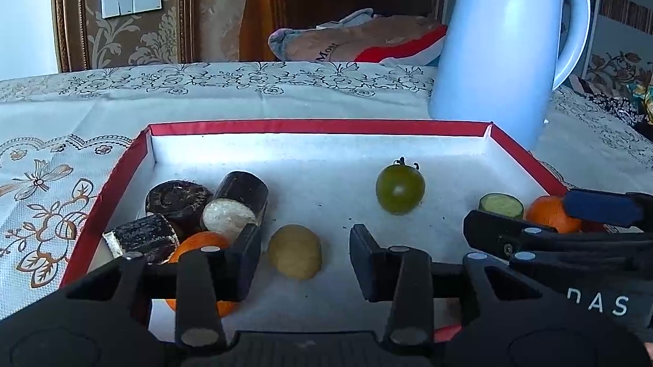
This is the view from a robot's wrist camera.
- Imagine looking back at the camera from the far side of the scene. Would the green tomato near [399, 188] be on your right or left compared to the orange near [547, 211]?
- Right.
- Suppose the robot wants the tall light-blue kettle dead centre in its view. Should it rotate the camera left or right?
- Right.
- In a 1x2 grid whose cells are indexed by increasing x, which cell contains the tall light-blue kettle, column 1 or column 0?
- Column 1.
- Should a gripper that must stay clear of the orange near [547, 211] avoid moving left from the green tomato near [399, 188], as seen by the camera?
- No.
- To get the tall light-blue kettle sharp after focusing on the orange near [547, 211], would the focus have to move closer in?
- No.
